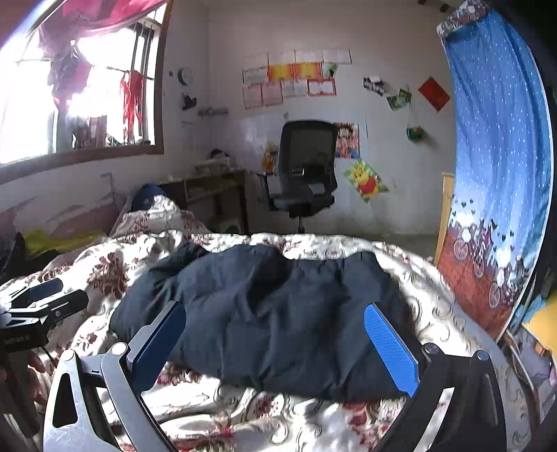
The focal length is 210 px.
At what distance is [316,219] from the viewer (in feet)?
7.038

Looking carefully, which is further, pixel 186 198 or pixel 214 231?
pixel 214 231

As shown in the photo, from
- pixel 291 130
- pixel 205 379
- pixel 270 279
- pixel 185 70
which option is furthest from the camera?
pixel 185 70

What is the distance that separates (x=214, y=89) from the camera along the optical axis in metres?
1.815

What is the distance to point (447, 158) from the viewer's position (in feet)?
5.130

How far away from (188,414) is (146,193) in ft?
3.827

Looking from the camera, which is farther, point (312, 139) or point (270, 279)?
point (312, 139)

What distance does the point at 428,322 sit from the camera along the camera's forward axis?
272 millimetres

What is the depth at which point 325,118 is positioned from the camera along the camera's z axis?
5.789 ft

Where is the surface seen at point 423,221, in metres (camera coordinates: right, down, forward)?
(1.589, -0.212, 1.876)

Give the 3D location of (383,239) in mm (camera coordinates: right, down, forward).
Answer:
(1058, -13, 1893)

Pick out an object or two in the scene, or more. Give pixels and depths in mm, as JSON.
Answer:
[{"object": "bedcover", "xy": [313, 417], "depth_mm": 200}]

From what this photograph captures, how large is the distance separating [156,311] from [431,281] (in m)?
0.616

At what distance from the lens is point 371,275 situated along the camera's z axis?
1.131ft

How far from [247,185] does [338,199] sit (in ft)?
3.091

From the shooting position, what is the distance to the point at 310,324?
0.907 feet

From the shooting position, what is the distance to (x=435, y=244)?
1661 millimetres

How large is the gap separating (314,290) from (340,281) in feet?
0.206
